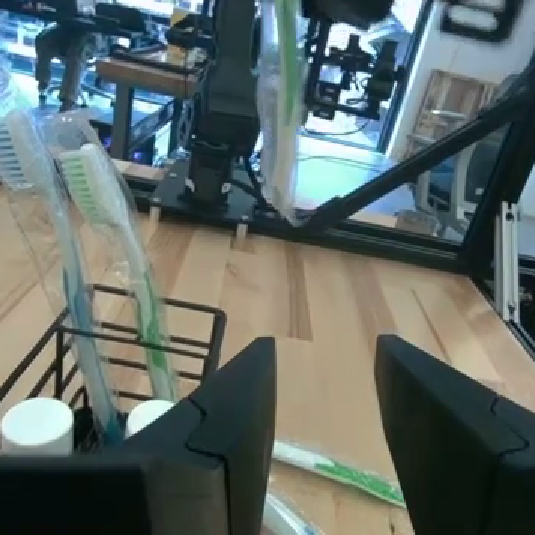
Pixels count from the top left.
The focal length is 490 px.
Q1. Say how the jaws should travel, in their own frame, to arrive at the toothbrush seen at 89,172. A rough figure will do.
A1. left by 8 cm, then up by 3 cm, then forward by 7 cm

